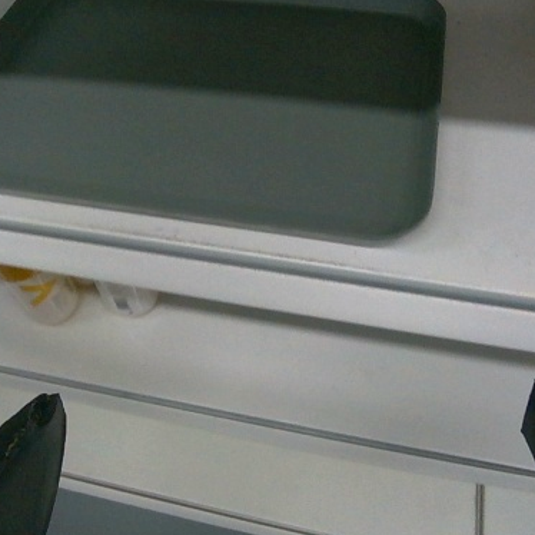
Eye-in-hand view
Query: What is the forward (approach-axis) distance from the jaw tips to the tray located at (253, 103)? Tell me briefly.
Result: About 0.331 m, forward only.
Query: Is the gripper lined up with the tray located at (253, 103) to within 0.05 m? (yes/no)
Result: yes
